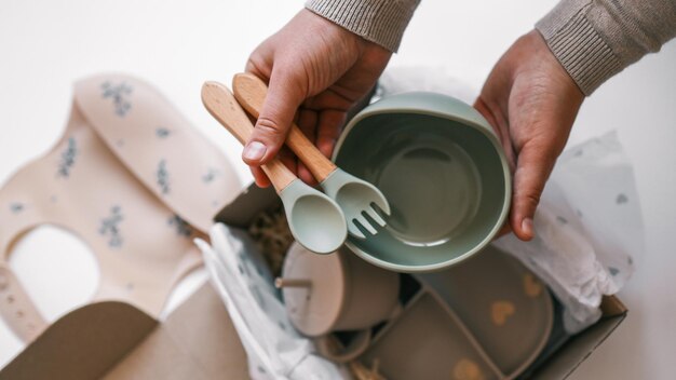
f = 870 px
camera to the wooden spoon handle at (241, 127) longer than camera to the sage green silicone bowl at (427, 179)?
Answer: No.
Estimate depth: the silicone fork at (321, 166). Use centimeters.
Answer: The silicone fork at (321, 166) sits about 53.2 centimeters away.
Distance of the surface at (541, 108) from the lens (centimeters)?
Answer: Roughly 56.3 centimeters from the viewpoint.
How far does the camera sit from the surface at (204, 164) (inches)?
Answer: About 29.1 inches.
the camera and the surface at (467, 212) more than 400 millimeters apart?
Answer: Yes.
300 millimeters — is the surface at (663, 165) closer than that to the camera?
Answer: No.
